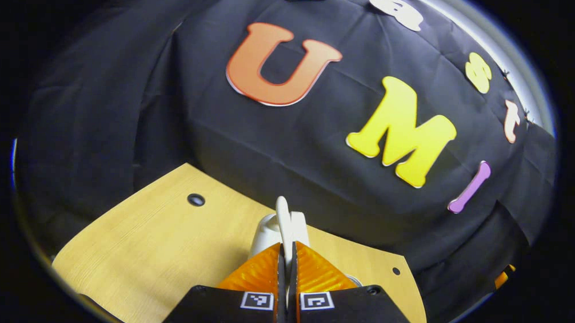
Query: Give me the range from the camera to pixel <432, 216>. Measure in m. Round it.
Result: 0.54 m
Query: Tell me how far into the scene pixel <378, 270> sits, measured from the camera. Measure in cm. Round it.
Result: 48 cm
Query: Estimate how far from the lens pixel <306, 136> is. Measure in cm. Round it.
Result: 50 cm
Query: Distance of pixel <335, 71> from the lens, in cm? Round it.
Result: 43 cm
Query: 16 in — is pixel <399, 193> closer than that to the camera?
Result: no
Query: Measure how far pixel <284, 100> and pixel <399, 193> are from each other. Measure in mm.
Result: 500 mm
